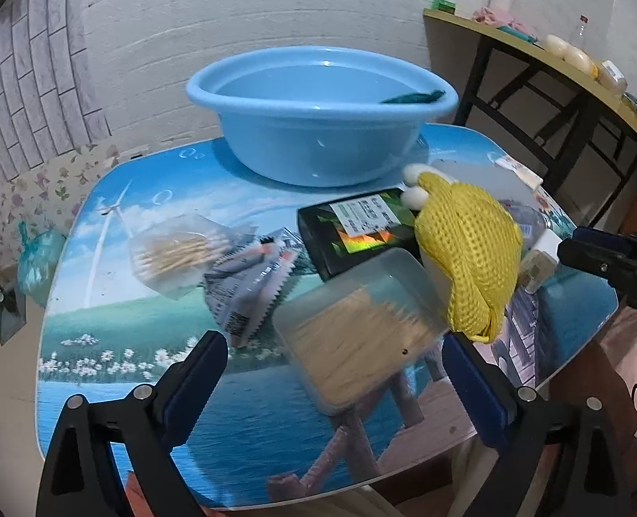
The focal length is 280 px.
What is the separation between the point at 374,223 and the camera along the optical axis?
188 mm

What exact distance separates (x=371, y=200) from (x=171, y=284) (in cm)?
15.7

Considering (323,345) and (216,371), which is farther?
(323,345)

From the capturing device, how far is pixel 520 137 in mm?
519

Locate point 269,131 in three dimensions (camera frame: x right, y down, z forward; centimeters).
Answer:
(-3.5, -8.9, 17.9)

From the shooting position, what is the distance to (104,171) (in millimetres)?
628

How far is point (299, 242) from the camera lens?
0.20 metres

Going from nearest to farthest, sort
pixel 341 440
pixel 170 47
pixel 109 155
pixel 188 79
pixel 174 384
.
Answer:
pixel 174 384 < pixel 341 440 < pixel 170 47 < pixel 188 79 < pixel 109 155

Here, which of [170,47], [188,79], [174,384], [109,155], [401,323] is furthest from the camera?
[109,155]

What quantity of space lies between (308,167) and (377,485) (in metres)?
0.22

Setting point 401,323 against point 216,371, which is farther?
point 401,323

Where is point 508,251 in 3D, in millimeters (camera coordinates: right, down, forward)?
(101, -3, 123)

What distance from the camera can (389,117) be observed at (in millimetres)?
150

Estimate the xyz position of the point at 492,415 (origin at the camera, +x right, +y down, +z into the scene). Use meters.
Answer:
(0.050, 0.046, 0.060)

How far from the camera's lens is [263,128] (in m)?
0.18

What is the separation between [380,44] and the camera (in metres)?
0.58

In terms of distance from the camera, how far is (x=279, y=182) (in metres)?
0.25

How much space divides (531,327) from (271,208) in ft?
0.77

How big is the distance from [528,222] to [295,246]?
200 mm

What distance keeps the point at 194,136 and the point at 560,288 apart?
0.84 m

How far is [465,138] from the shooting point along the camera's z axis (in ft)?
1.14

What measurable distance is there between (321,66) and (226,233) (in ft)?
0.90

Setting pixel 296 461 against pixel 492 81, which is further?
pixel 492 81
